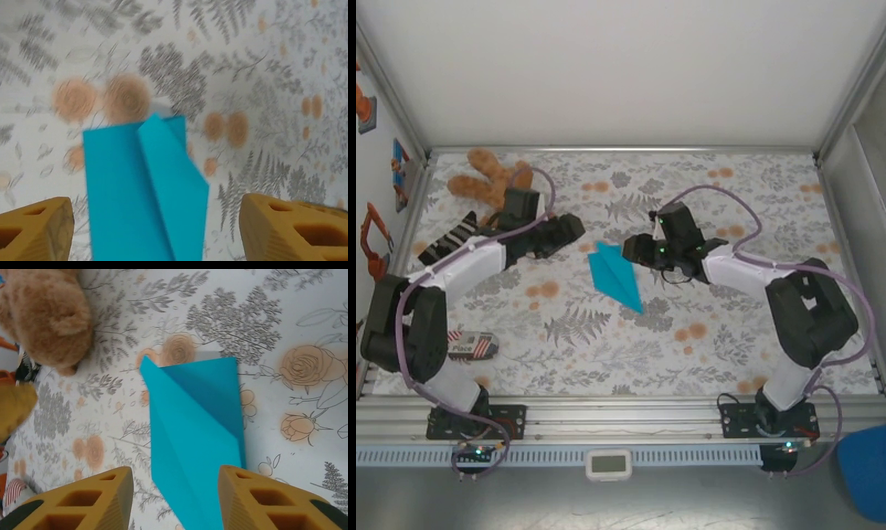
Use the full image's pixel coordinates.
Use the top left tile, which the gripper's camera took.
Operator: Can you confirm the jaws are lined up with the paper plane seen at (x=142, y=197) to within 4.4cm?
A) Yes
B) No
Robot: B
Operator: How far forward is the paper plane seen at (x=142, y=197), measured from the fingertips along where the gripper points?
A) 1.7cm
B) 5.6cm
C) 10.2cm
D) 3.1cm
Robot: C
